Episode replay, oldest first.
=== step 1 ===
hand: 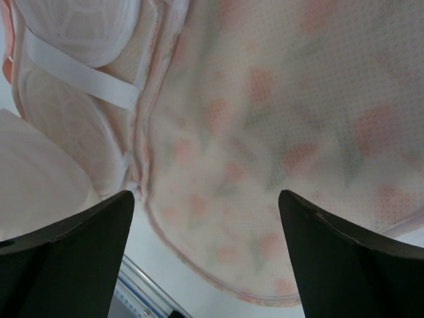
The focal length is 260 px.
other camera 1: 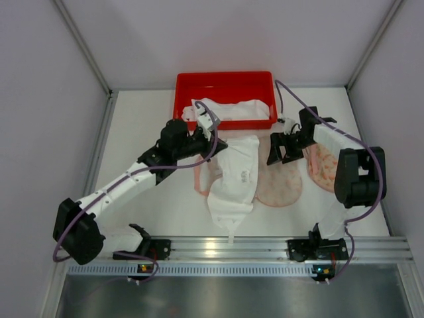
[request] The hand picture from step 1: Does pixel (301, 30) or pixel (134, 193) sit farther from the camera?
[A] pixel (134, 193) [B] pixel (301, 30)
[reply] A
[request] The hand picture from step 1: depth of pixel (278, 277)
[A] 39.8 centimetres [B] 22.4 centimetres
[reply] B
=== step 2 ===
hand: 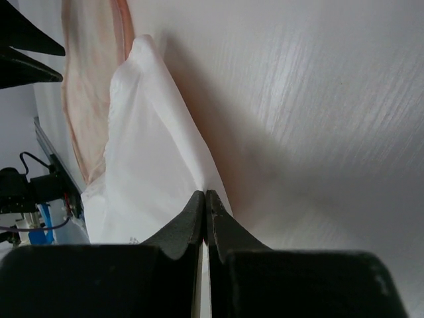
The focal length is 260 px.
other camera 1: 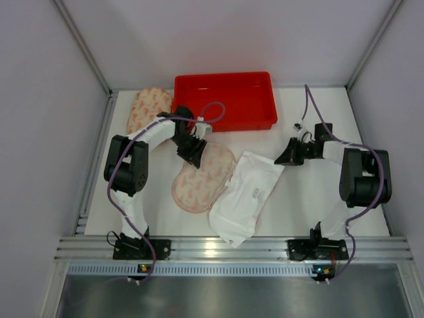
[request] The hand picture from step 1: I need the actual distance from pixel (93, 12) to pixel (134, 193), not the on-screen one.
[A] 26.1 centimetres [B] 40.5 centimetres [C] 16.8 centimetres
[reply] C
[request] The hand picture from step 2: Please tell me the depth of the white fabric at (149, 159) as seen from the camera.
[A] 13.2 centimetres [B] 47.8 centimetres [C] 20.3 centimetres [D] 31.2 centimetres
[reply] C
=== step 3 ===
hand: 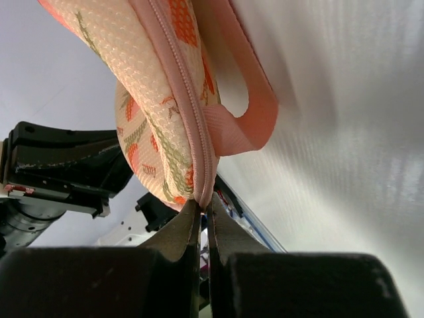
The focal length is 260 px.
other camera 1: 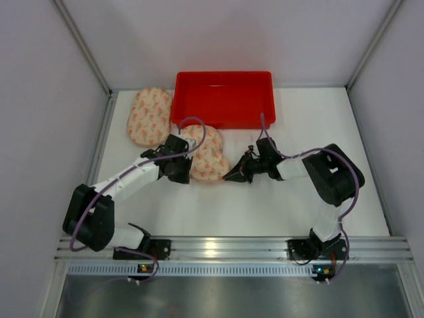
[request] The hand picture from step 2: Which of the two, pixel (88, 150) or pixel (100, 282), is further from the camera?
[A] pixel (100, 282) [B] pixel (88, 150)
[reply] B
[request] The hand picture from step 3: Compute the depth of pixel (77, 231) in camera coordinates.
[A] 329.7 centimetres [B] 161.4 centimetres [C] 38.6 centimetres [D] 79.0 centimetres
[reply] D
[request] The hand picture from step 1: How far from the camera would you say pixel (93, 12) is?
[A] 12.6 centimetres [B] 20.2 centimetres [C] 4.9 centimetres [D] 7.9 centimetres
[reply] B
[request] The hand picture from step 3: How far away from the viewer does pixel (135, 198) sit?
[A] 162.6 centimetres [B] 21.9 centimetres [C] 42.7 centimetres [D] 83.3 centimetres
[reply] D
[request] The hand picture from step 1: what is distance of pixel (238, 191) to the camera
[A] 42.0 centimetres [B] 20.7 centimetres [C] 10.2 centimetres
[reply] B
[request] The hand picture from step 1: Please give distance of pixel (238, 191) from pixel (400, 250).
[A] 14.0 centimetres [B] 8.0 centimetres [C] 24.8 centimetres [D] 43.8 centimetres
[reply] A
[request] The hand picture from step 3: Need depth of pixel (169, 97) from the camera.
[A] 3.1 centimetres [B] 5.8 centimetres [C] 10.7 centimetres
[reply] C
